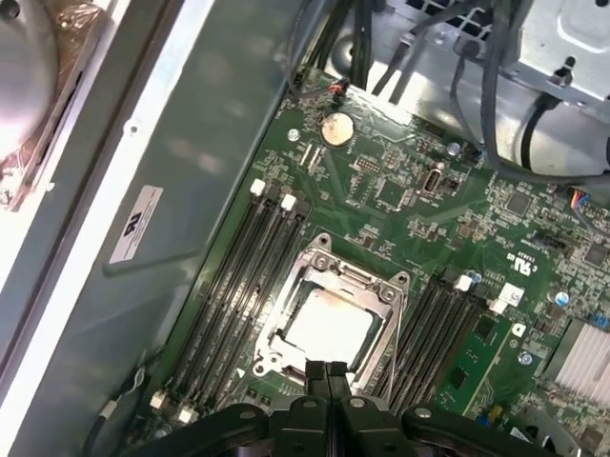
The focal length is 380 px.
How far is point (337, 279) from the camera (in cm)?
23.5
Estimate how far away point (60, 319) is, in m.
0.097
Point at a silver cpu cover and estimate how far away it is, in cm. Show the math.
Location: (335, 311)
Edge pixels: (277, 297), (384, 350)
Size in the image = √((384 − 277)² + (350 − 297)²) = 119 px
Actual size ≈ 7.6 cm
Distance = focal length × actual size ÷ size in the image = 380 × 7.6 ÷ 119 = 24.3 cm
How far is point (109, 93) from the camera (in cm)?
9.3
